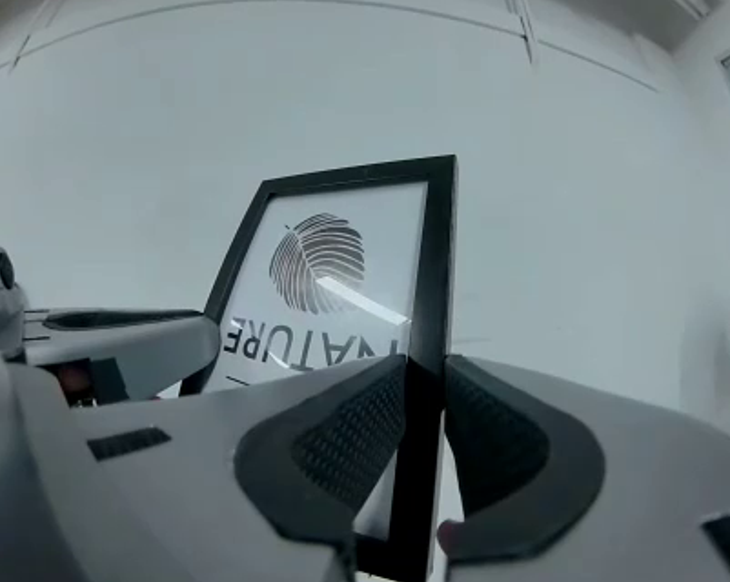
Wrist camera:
Operator: Between the spot at pixel (x=547, y=104) and the spot at pixel (x=244, y=268), which is further from where the shot was taken? Reply in plain English.
Robot: Probably the spot at pixel (x=547, y=104).
Operator: What's the depth to the spot at pixel (x=641, y=111)? A rough figure will do. Reply in plain English.
Robot: It's about 66 centimetres away.
Operator: what is distance of the spot at pixel (x=314, y=124) to the camera
A rough figure will do. Reply in plain English.
Robot: The camera is 66 centimetres from the spot at pixel (x=314, y=124).
Operator: what is distance of the spot at pixel (x=567, y=208) to the camera
A rough figure will do. Reply in plain English.
Robot: 68 centimetres from the camera.
Operator: Please report the distance between the lens and the spot at pixel (x=417, y=26). A rough figure will do. Reply in plain English.
Robot: Looks like 64 centimetres.
Operator: Tell me how far into the scene the spot at pixel (x=630, y=110) sits, measured from the camera. A rough figure will do. Reply in plain English.
Robot: About 66 centimetres from the camera.
Operator: Taking depth into account, what's the distance between the spot at pixel (x=630, y=110) and the spot at pixel (x=567, y=208)? A rough figure will do. Reply in plain English.
Robot: Roughly 71 centimetres in a straight line.
